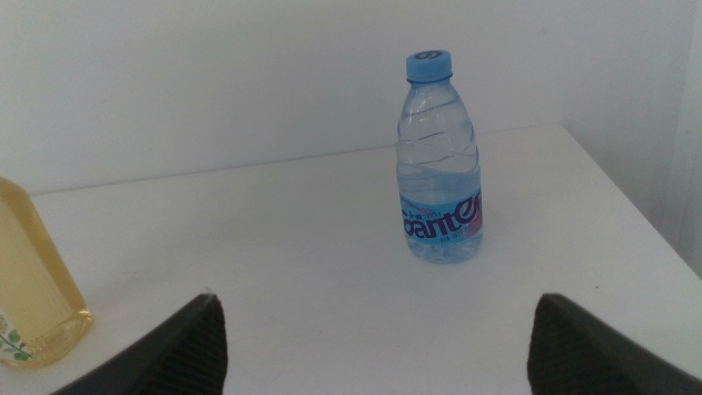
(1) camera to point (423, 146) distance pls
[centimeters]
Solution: 36.9
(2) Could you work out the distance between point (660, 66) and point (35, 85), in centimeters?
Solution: 73.3
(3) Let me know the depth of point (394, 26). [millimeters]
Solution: 564
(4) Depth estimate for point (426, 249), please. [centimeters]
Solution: 40.6
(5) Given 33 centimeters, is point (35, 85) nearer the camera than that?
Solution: no
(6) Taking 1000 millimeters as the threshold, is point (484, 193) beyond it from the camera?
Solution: no
